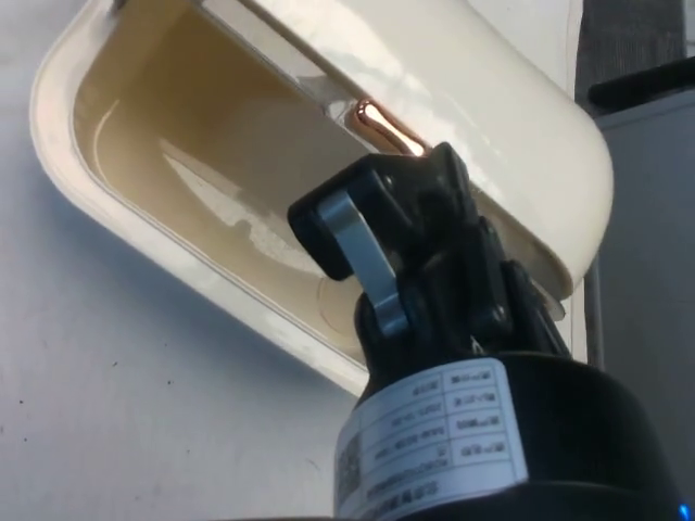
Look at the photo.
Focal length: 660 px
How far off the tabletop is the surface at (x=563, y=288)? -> Approx. 236 mm
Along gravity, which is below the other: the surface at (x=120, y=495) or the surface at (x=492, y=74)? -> The surface at (x=120, y=495)
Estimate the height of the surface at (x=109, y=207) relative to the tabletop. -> Approx. 135 mm
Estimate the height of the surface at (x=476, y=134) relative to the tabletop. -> Approx. 254 mm
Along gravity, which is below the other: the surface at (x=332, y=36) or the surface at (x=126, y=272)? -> The surface at (x=126, y=272)
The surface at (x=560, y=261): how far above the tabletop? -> Approx. 251 mm
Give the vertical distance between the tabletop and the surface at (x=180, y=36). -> Approx. 20 mm
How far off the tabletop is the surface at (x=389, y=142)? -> Approx. 253 mm
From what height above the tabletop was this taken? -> Approx. 560 mm
